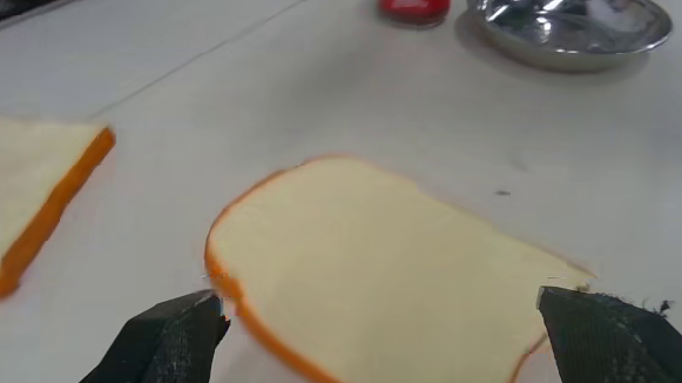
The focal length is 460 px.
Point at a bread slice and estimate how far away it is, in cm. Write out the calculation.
Position in the image: (379, 288)
Edges: (236, 200), (512, 381)
Span in the image = √((512 − 236)² + (381 − 200)²) = 330 px
Physical span ≈ 13.4 cm
Distance = focal length × physical span / span in the image = 460 × 13.4 / 330 = 18.7 cm
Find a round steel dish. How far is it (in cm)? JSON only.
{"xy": [556, 24], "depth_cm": 35.9}
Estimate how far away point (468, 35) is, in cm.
35.6
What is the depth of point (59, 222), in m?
0.21
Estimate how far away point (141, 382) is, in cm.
6.4
